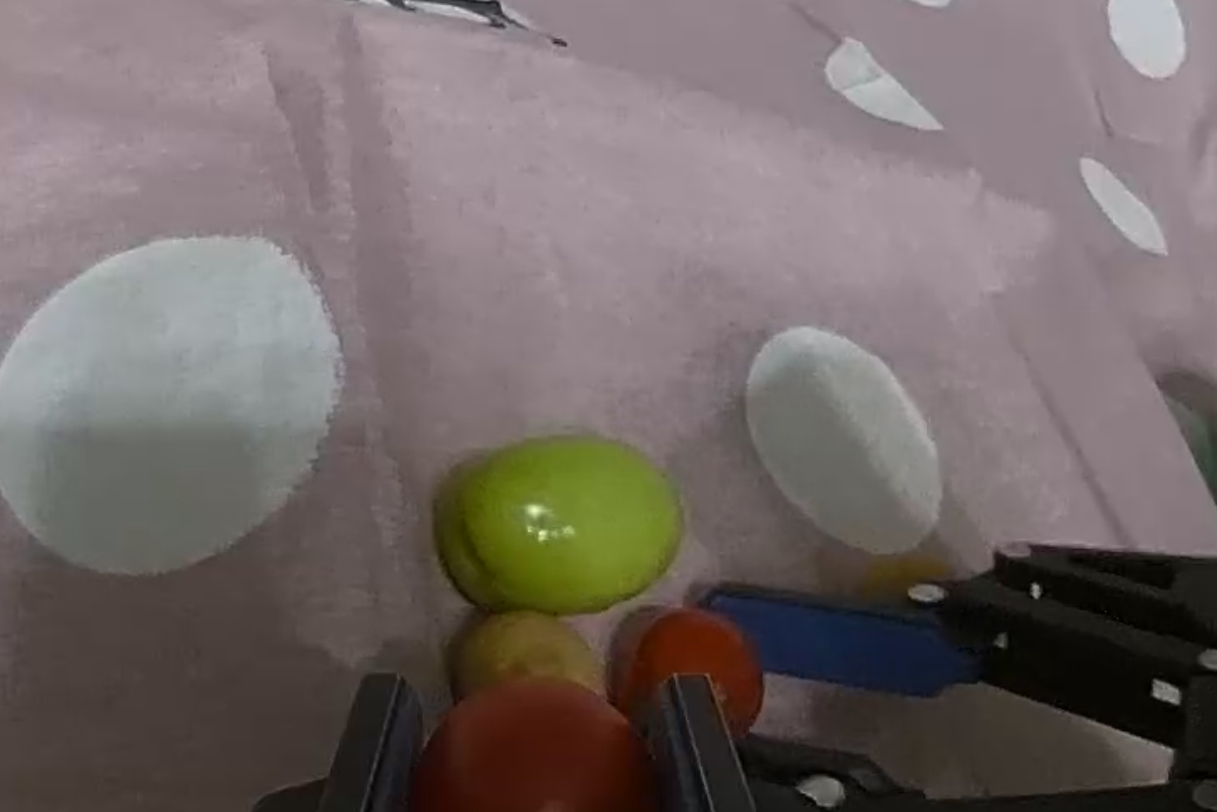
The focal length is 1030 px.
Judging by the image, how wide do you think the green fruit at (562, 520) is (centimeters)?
~3.2 centimeters
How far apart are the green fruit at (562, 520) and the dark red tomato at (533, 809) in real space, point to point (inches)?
~3.2 inches
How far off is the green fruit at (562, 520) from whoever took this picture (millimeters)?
~182 millimeters
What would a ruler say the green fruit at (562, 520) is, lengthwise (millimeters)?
~48 millimeters
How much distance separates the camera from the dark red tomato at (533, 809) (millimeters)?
~103 millimeters
